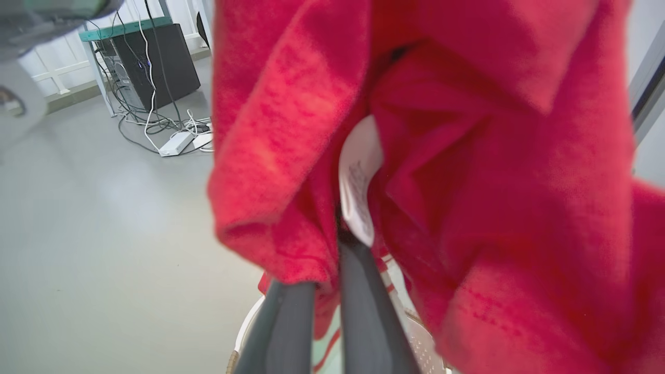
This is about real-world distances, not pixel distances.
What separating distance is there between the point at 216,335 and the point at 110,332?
9.95 inches

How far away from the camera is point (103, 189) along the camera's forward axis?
1.002m

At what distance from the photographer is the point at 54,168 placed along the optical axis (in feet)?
3.864

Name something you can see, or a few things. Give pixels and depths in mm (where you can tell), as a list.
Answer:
- teal-topped table (125,26)
- black computer tower (156,59): 1598 mm
- white power strip (176,144): 1212 mm

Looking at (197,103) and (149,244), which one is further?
(197,103)

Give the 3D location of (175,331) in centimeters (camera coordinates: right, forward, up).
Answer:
(-34.3, 55.2, -32.5)

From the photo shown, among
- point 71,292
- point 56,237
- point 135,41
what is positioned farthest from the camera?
point 135,41

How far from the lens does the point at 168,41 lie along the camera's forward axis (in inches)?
67.15

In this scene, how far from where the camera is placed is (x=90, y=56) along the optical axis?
57.99 inches

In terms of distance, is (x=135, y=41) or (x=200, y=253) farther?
(x=135, y=41)

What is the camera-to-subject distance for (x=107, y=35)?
1.309 metres

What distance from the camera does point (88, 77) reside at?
1990 mm

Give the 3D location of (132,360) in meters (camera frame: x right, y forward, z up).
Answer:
(-0.412, 0.505, -0.364)

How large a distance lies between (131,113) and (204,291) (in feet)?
5.349

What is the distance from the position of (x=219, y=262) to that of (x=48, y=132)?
183.6 centimetres

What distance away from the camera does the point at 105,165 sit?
3.764ft

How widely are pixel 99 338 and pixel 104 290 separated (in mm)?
141

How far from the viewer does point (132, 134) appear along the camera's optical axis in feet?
4.589
